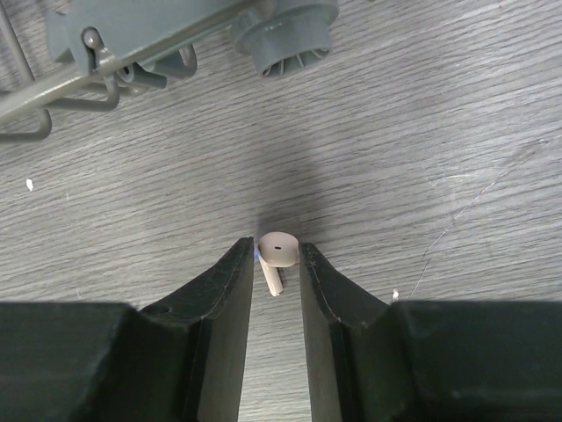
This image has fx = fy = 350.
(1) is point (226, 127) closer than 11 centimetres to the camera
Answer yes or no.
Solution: no
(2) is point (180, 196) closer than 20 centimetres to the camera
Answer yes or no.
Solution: yes
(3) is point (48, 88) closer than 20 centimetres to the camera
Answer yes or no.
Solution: yes
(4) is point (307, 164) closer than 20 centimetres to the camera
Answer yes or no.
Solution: yes
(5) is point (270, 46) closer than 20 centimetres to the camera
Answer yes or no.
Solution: yes
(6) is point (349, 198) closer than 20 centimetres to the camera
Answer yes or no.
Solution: yes
